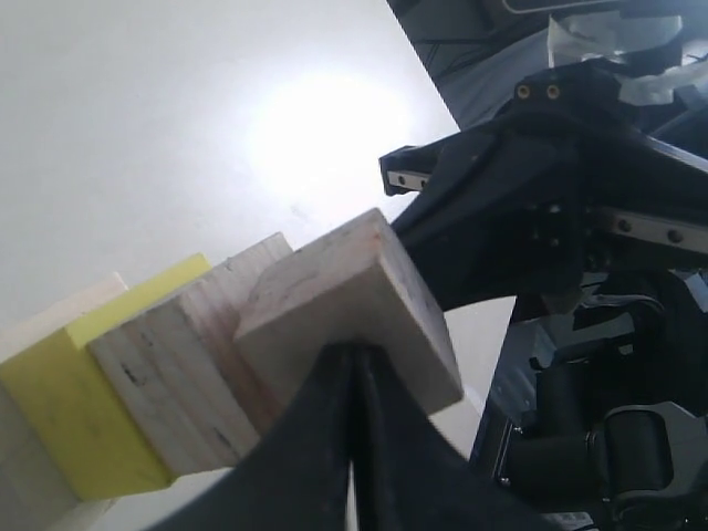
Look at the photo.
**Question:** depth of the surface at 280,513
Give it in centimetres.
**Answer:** 6.1 centimetres

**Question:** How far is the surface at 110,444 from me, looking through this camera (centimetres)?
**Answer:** 17.8 centimetres

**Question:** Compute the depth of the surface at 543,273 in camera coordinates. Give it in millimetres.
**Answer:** 188 millimetres

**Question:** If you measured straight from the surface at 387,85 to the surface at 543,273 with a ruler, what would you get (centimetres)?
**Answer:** 56.1 centimetres

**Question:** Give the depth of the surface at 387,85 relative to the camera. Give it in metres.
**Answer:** 0.707 metres

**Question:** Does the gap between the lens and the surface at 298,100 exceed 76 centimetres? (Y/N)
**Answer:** N

